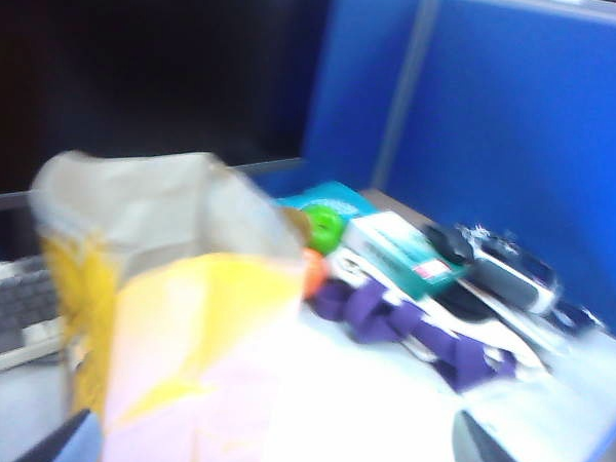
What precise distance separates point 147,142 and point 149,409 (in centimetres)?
34.9

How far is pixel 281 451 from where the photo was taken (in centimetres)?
45.8

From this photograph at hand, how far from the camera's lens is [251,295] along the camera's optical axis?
23.0cm

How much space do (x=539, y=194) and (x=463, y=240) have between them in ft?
0.73

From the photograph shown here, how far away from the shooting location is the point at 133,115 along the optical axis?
19.14 inches

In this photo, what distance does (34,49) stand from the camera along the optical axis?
401 mm

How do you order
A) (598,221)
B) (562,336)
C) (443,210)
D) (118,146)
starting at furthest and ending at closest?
(443,210)
(598,221)
(562,336)
(118,146)

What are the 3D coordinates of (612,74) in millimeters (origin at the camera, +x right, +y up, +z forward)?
(449, 231, 679)

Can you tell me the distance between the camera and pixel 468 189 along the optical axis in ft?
2.96

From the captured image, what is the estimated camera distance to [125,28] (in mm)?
442

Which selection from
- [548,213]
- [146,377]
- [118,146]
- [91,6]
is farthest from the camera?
[548,213]

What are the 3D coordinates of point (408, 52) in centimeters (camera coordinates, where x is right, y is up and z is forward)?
(20.0, 35.6, 92.9)

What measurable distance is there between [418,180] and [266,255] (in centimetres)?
75.9

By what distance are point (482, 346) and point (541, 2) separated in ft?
1.84

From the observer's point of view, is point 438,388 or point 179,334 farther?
point 438,388

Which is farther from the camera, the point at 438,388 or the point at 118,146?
the point at 438,388

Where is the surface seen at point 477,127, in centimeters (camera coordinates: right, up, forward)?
(31.6, 19.2, 86.3)

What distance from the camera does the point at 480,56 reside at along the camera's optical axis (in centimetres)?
83.4

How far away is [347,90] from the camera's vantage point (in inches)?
34.10

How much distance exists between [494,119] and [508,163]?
84mm

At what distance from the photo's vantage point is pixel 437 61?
90.5 centimetres

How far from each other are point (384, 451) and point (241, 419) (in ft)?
0.87

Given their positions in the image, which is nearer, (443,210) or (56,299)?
(56,299)
